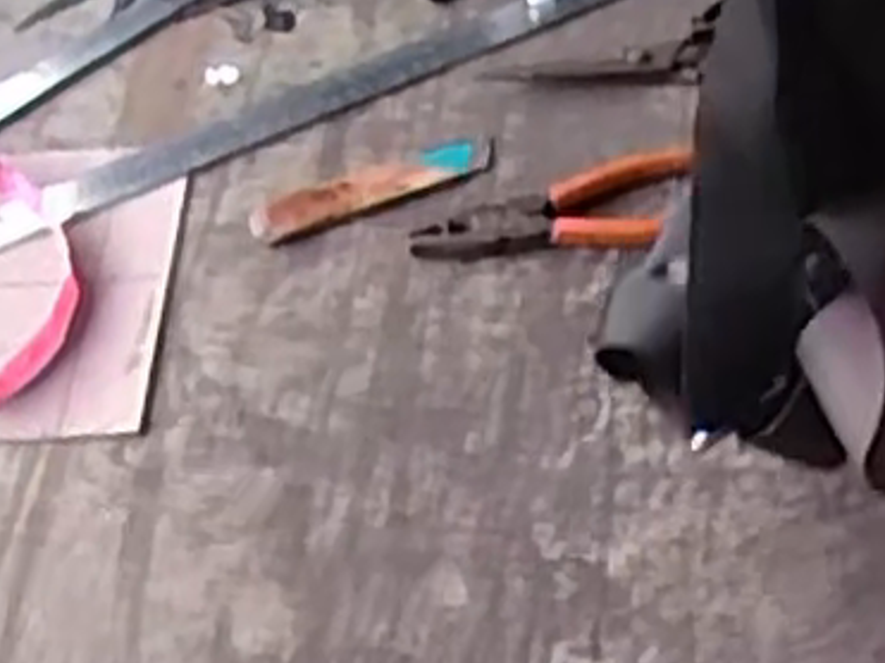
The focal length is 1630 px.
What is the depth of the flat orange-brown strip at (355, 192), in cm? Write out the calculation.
Edge pixels: (251, 231), (490, 147)
Physical size ≈ 13.2 cm
Size in the image = √((490 - 251)² + (231 - 147)²) = 253 px
Distance from the camera = focal length · physical size / size in the image = 1630 · 13.2 / 253 = 85.0 cm
